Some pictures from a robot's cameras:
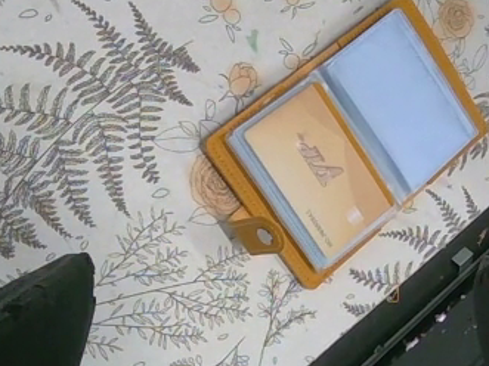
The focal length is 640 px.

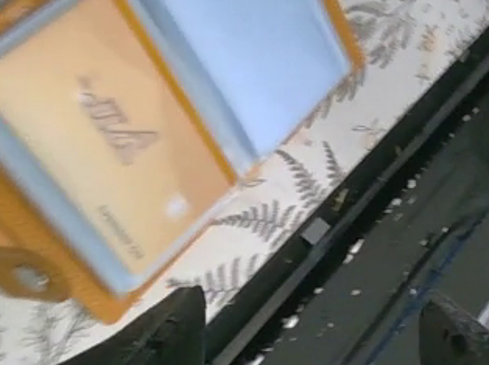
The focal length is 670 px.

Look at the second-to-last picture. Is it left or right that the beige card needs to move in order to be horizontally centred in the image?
Left.
